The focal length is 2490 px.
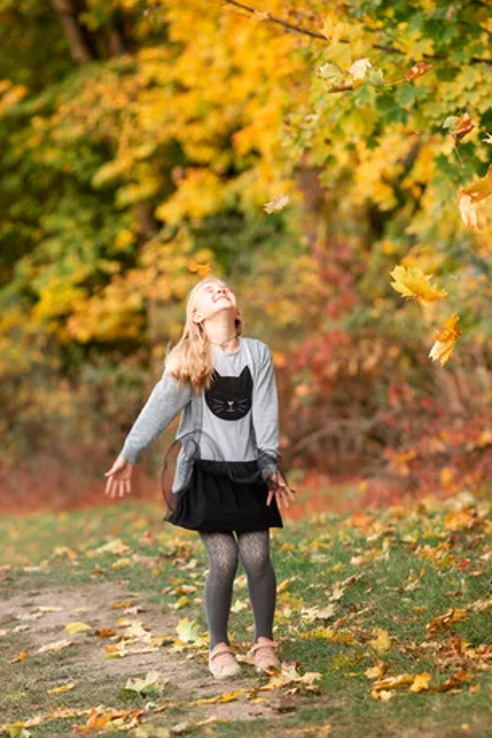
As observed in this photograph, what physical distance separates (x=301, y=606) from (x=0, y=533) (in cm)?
1461

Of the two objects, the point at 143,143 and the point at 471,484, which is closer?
the point at 471,484

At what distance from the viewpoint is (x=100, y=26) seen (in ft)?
125

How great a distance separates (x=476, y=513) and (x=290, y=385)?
12178 millimetres

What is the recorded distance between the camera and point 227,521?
10253mm

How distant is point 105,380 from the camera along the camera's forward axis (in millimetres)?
32855

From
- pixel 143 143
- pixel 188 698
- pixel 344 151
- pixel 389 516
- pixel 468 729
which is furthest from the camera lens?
pixel 143 143

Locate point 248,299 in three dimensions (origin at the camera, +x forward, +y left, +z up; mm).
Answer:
(29184, -28, 811)

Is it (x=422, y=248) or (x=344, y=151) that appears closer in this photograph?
(x=344, y=151)

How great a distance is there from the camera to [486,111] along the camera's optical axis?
14307 mm

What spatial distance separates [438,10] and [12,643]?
414cm

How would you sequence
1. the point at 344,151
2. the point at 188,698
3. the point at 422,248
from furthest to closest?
the point at 422,248 → the point at 344,151 → the point at 188,698

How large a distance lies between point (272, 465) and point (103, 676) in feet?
5.22

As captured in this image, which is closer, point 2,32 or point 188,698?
point 188,698

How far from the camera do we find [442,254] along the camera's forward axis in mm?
23590

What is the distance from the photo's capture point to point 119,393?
32.6 meters

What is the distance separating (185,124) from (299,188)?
12.8ft

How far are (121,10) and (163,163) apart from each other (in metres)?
2.36

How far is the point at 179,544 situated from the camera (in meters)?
17.2

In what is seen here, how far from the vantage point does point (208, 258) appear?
3397cm

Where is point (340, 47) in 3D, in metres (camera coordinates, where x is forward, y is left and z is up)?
(13.39, -0.51, 1.73)

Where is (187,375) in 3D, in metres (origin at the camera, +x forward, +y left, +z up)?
(10.32, 0.24, -0.03)

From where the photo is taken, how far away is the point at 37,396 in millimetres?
34218
